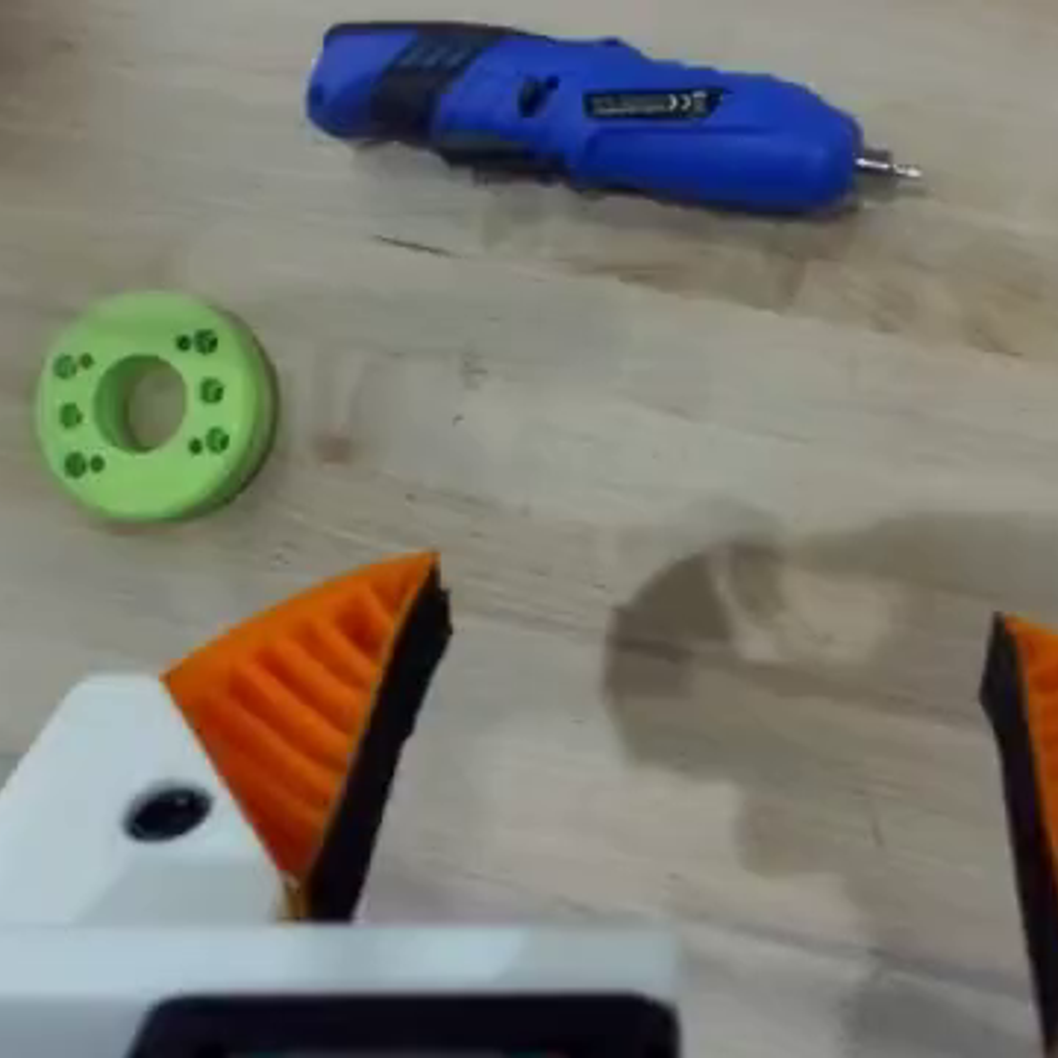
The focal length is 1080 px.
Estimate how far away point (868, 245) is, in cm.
40.8
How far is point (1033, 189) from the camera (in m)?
0.403
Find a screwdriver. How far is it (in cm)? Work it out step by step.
Pixel: (589, 119)
Edge pixels: (312, 69), (887, 159)
Apparent size = sqrt((887 - 312)**2 + (159 - 69)**2) = 582 px
True size ~ 21.6 cm
Distance = focal length * true size / apparent size = 1080 * 21.6 / 582 = 40.1 cm
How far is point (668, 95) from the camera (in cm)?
37.7
